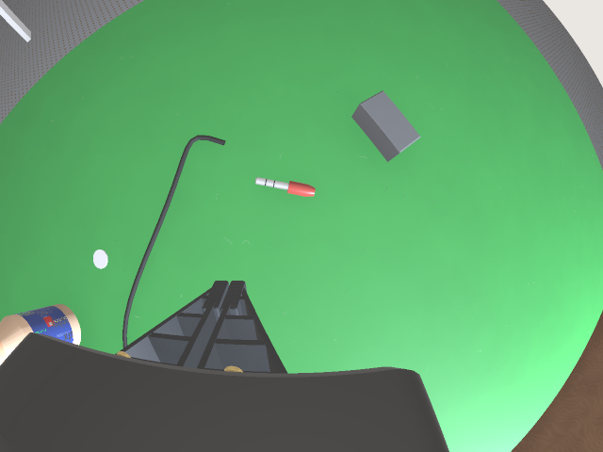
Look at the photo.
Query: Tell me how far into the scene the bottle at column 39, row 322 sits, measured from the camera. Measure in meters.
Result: 0.151
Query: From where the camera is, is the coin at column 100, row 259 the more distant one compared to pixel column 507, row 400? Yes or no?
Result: No
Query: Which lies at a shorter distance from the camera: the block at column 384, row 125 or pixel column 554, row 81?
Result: block at column 384, row 125
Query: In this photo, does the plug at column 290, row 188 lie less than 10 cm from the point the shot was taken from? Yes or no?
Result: No
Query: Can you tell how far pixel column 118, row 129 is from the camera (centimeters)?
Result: 22.9
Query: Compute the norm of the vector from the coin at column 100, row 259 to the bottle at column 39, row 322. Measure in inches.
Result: 3.7
